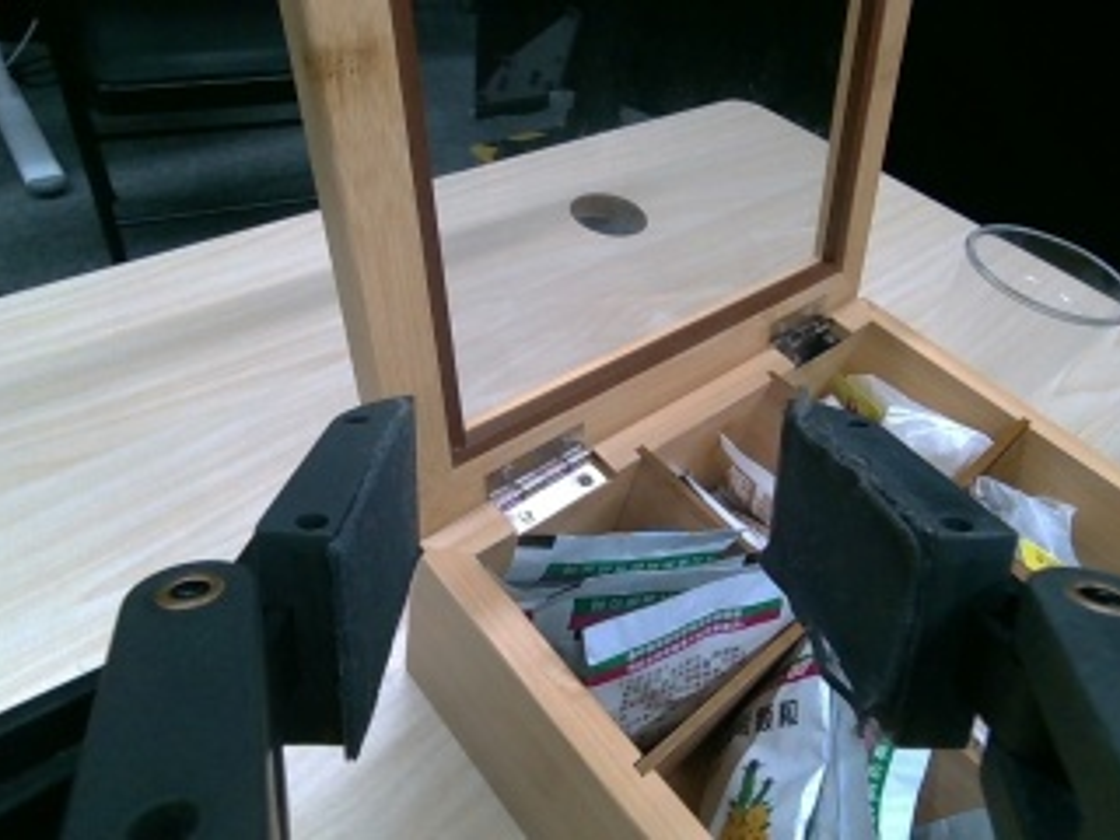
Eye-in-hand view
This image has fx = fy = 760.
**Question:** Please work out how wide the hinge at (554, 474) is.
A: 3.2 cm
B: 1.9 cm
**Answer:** B: 1.9 cm

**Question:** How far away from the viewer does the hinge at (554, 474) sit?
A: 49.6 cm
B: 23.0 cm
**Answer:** B: 23.0 cm

